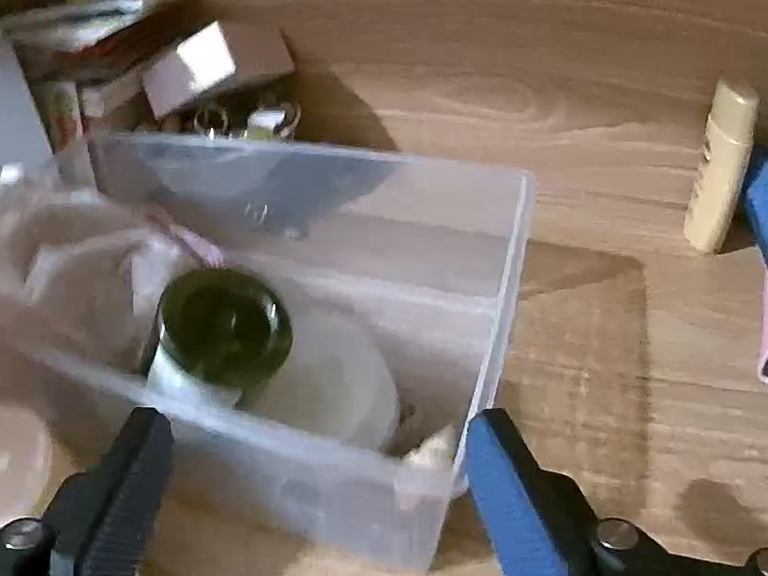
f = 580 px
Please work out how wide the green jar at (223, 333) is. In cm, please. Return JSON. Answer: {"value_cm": 3.9}
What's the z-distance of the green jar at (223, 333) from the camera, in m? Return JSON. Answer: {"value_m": 0.164}
